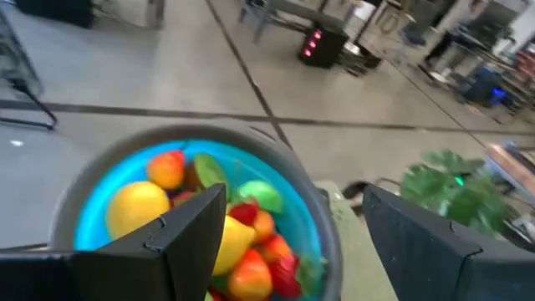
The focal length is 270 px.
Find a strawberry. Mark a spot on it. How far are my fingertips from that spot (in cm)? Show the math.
Where the fingertips would meet: pixel (294, 199), depth: about 11.0 cm
Strawberry: pixel (244, 211), depth: about 21.8 cm
Ahead = object depth - fingertip depth = 21.8 - 11.0 = 10.8 cm
Right of the fingertips: about -3.0 cm
Down from the fingertips: about 2.9 cm
Straight-line distance = sqrt(ahead^2 + right^2 + down^2) = sqrt(10.8^2 + (-3.0)^2 + 2.9^2) = 11.6 cm
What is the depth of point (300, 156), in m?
2.218
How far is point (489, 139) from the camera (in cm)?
418.2
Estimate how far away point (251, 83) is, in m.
2.732
